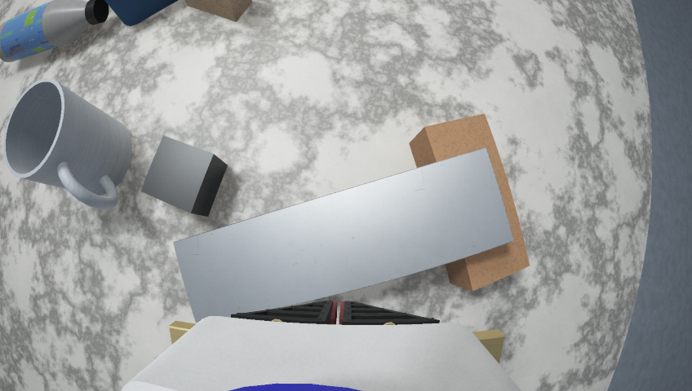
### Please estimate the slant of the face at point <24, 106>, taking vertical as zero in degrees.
0

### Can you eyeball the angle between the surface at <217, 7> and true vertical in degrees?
0

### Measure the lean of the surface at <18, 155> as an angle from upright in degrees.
0

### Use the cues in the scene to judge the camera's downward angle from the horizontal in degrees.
82

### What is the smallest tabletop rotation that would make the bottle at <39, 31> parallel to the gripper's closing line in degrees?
1

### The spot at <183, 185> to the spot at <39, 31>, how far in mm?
280

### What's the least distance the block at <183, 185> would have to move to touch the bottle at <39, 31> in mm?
185

